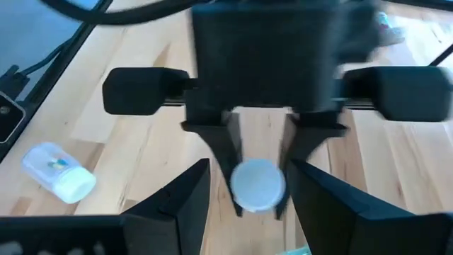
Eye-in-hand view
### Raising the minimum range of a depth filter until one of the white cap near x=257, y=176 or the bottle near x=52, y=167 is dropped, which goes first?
the white cap

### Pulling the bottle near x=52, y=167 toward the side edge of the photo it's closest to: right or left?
left

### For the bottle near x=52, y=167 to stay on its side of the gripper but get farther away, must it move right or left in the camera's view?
left

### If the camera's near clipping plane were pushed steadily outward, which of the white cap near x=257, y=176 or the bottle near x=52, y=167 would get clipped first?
the white cap

